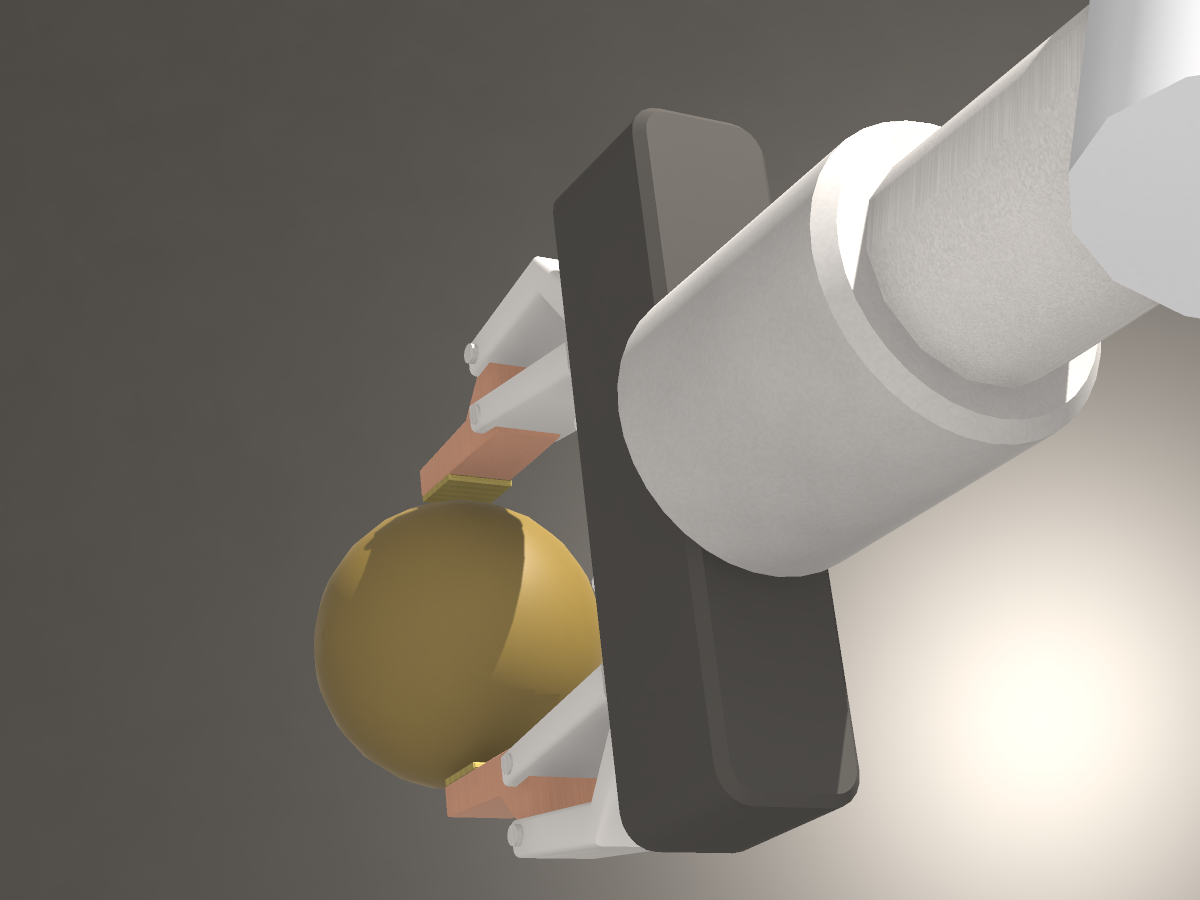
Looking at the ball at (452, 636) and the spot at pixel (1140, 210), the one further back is the ball at (452, 636).
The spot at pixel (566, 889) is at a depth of 1.574 m.
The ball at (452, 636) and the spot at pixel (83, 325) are 1.435 m apart.
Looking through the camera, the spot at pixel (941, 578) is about 1.703 m away.
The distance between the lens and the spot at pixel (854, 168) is 0.344 m.
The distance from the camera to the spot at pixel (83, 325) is 1.835 m.
